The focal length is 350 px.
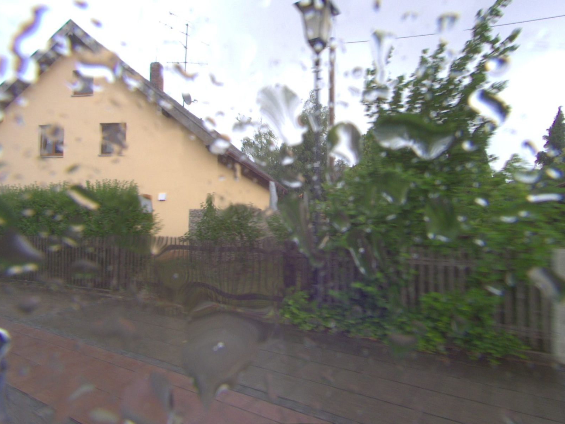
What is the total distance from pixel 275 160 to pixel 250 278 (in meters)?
33.3

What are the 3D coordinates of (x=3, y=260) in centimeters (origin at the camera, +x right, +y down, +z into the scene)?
(-677, 115, 884)

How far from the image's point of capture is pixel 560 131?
28.7 m

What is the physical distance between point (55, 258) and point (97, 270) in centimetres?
140

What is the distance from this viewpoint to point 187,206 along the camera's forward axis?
42.4ft

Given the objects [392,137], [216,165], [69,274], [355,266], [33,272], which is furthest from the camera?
[216,165]

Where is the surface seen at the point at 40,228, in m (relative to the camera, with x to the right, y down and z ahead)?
(-5.62, 0.36, 8.40)

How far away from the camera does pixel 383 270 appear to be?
4.21 metres

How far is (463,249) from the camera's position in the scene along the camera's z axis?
12.2 feet

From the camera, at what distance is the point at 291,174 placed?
37037 millimetres

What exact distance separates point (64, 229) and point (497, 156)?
8437mm

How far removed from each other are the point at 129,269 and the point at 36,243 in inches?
116

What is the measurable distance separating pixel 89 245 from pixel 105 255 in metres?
0.53

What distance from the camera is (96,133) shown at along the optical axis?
13.7m

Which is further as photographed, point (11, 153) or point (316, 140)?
point (11, 153)

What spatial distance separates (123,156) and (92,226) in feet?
21.9

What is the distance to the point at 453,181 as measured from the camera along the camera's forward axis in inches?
167

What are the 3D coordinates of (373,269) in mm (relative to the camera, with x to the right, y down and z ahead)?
(1178, 713, 4411)

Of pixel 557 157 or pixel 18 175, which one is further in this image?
pixel 557 157

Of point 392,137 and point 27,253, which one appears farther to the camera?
point 27,253

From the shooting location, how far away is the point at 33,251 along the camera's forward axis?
320 inches

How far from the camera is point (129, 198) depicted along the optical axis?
7.14 m

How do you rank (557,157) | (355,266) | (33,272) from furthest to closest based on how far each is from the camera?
(557,157) → (33,272) → (355,266)
